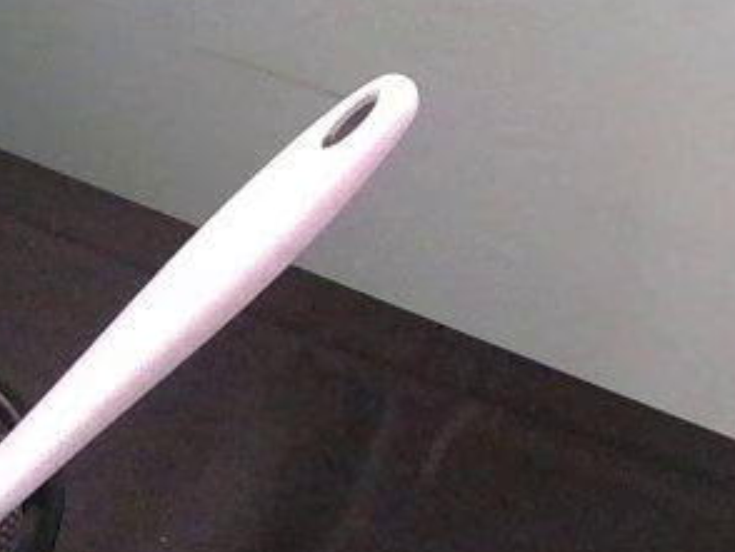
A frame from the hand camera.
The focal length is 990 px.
From the lens, the surface at (668,6) is about 0.614 m away.
The scene depth at the surface at (643,268) is 0.700 m.
Measured from the camera, the surface at (391,268) is 0.773 m away.
